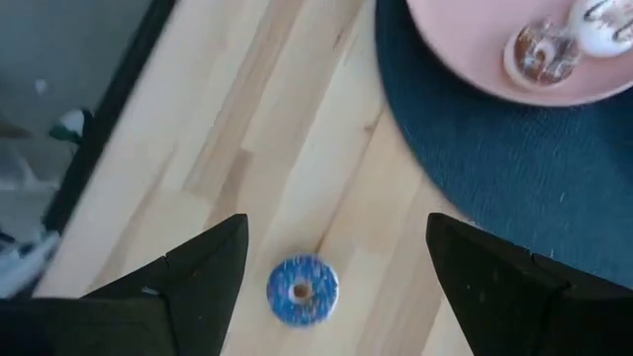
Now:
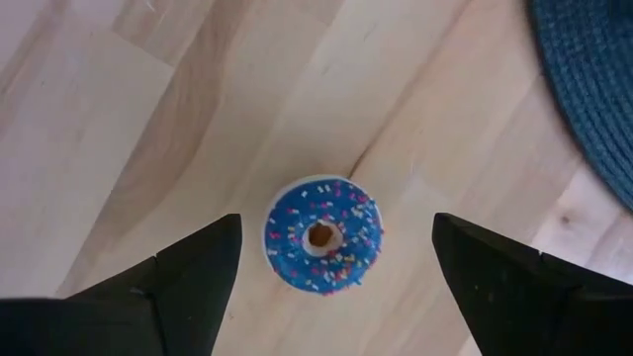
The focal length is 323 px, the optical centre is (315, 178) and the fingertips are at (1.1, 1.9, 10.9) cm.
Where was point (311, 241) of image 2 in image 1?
[295, 294]
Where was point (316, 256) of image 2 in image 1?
[298, 303]
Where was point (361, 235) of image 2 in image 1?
[323, 289]
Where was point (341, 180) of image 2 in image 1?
[308, 255]
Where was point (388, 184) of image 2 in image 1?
[340, 254]
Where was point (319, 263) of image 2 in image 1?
[299, 307]
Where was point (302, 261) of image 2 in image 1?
[289, 306]
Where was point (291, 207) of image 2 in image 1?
[282, 273]
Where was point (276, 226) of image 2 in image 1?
[273, 286]
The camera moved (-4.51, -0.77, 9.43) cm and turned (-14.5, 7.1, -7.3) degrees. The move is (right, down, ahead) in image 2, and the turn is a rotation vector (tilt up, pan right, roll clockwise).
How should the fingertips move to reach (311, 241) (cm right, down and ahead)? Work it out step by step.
Same point in image 1: (295, 294)
Lens distortion: small
Without the rotation = (295, 294) rotated by (14.5, -7.1, 7.3) degrees = (247, 203)
Parallax in x = 247 − 311 = -64 px
Pixels from centre = 247 − 315 = -68 px
Depth = (focal length × move right − pixels from centre × move ahead) / parallax = (323 × (-4.51) − (-68) × 9.43) / (-64) = (-1456.73 − (-641.24)) / (-64) = -815.49 / (-64) = 12.7 cm
Right of the camera = (x − centre x) × depth / focal length = (311 − 315) × 12.7 / 323 = -0.2 cm
Down from the camera = (y − centre y) × depth / focal length = (241 − 178) × 12.7 / 323 = 2.5 cm
From the fingertips = (right, down, depth) − fingertips = (-0.2, 2.5, 12.7) − (1.1, 1.9, 10.9) = (-1.3, 0.6, 1.8) cm
Would closing now pinch that exact spot? no
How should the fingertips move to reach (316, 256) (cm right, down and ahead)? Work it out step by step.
Same point in image 1: (298, 303)
Lens distortion: small
Without the rotation = (298, 303) rotated by (14.5, -7.1, 7.3) degrees = (249, 212)
Parallax in x = 249 − 316 = -67 px
Pixels from centre = 249 − 315 = -66 px
Depth = (focal length × move right − pixels from centre × move ahead) / parallax = (323 × (-4.51) − (-66) × 9.43) / (-67) = (-1456.73 − (-622.38)) / (-67) = -834.35 / (-67) = 12.5 cm
Right of the camera = (x − centre x) × depth / focal length = (316 − 315) × 12.5 / 323 = 0.0 cm
Down from the camera = (y − centre y) × depth / focal length = (256 − 178) × 12.5 / 323 = 3.0 cm
From the fingertips = (right, down, depth) − fingertips = (0.0, 3.0, 12.5) − (1.1, 1.9, 10.9) = (-1.1, 1.1, 1.6) cm
Would closing now pinch that exact spot? maybe
